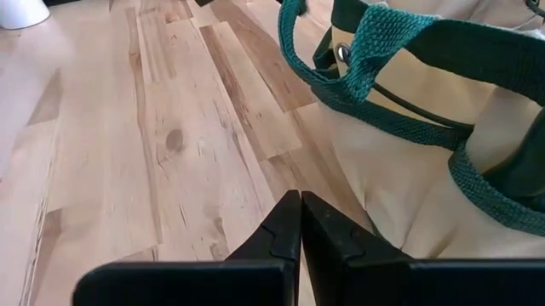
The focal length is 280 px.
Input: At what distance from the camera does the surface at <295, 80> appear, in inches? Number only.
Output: 12.5
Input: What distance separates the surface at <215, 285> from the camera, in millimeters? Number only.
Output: 35
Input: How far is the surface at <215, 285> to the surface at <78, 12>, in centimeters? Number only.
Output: 62.1
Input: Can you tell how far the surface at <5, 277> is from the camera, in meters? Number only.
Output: 0.192
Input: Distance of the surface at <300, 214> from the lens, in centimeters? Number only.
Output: 8.2
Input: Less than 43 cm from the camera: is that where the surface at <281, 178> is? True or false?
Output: True
